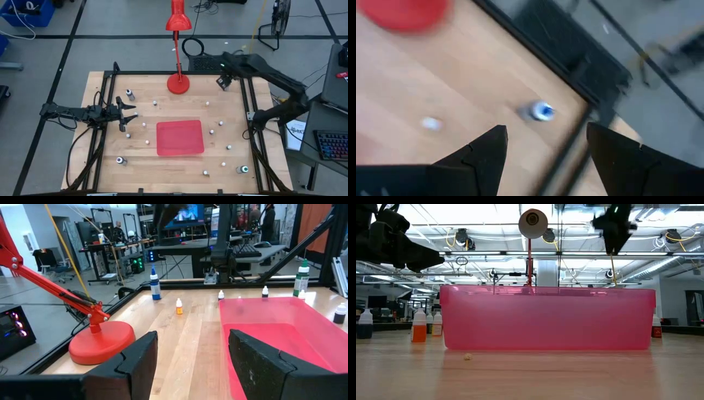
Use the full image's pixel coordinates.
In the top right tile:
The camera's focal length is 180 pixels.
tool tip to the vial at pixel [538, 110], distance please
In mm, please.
Around 202 millimeters, I'd say.
